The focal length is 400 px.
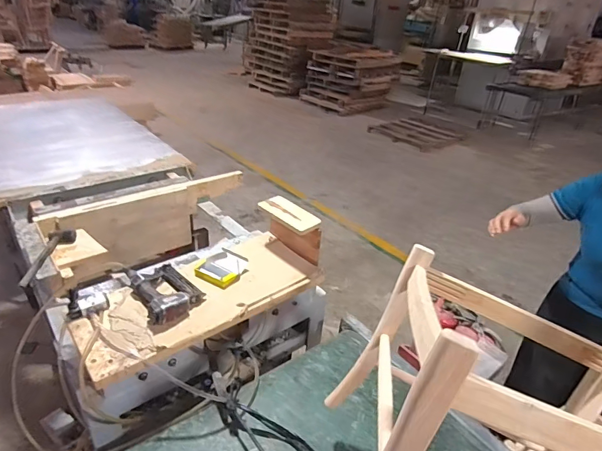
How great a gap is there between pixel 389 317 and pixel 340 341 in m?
0.443

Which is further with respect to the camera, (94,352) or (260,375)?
(260,375)

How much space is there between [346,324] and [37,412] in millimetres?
1646

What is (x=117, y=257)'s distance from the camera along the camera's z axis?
1824 mm

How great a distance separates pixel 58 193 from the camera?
188.7cm

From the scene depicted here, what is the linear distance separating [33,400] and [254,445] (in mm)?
1587

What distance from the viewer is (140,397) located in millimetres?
1179

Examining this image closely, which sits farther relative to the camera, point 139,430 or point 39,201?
point 39,201

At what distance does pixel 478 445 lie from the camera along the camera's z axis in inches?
41.12

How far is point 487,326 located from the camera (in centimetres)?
163.0

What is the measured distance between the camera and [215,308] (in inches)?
46.56

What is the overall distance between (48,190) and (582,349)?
6.945 feet

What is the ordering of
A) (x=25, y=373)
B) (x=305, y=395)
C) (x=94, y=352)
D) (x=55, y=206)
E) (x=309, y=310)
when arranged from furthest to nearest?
(x=25, y=373) > (x=55, y=206) > (x=309, y=310) > (x=305, y=395) > (x=94, y=352)

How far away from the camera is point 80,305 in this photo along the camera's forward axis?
3.679 feet

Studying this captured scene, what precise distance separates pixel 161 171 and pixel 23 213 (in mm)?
670

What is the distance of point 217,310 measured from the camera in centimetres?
117.6

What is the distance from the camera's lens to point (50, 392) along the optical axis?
6.551ft

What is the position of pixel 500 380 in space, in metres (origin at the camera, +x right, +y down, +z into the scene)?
(0.836, 0.651, 1.691)

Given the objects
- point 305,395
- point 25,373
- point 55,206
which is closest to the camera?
point 305,395

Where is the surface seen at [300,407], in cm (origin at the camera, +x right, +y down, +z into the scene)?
(-0.1, 50.6, 110.5)

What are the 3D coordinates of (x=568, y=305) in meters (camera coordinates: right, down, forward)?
(0.910, 0.275, 1.375)

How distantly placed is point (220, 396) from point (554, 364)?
49.24 inches
